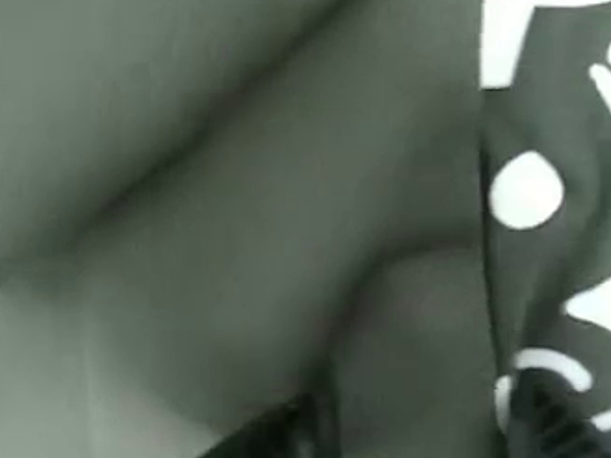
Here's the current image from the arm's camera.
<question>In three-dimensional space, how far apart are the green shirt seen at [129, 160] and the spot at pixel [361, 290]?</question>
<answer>Approximately 37 millimetres.</answer>
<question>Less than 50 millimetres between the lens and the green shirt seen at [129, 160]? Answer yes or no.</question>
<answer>No.</answer>
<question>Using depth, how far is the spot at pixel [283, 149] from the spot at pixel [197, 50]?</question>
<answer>About 17 millimetres, straight-line.</answer>
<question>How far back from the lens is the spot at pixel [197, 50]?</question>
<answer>Somewhere near 111 millimetres.</answer>
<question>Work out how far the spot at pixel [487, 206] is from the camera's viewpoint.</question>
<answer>It's 115 millimetres away.</answer>
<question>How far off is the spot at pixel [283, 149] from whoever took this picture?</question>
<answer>Looks like 116 millimetres.</answer>
